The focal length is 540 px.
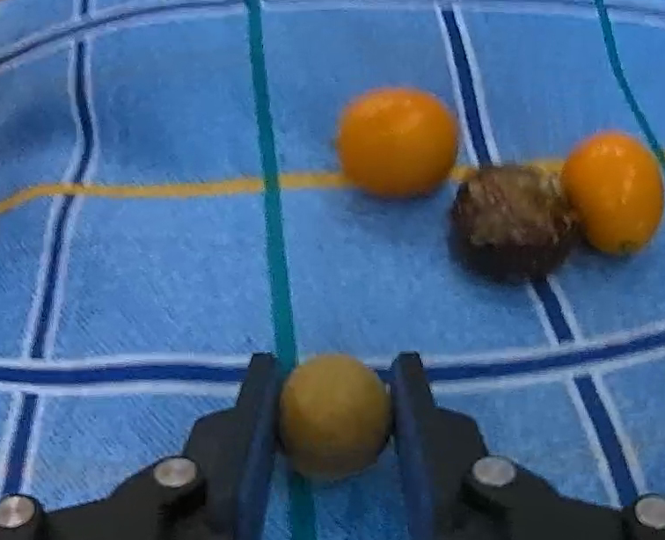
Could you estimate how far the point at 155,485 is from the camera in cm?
7.7

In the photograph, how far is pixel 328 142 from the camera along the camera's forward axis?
7.64 inches

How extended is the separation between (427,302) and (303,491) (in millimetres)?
65

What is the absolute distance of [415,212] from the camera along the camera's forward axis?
0.582ft

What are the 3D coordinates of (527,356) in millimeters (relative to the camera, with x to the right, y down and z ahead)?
(54, 24, 141)

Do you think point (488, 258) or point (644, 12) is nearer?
point (488, 258)

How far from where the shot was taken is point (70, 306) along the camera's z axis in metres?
0.155

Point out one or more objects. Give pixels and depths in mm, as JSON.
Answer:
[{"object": "small yellow-brown round fruit", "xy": [334, 427], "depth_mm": 104}, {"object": "cloth", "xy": [139, 125], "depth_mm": 198}, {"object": "dark brown wrinkled fruit", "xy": [513, 220], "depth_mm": 148}]

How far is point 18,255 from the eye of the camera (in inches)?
6.74

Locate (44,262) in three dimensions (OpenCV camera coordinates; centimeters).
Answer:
(-9.9, -0.1, 16.6)

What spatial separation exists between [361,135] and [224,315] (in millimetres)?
70

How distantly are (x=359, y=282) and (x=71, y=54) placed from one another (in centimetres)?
15.9

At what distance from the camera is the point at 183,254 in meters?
0.166

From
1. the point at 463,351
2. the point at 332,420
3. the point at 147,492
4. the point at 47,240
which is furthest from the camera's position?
the point at 47,240

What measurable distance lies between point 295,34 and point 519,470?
0.177 m

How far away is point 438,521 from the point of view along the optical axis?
0.245 ft

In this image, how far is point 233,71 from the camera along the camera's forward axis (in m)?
0.196

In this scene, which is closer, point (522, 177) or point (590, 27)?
point (522, 177)
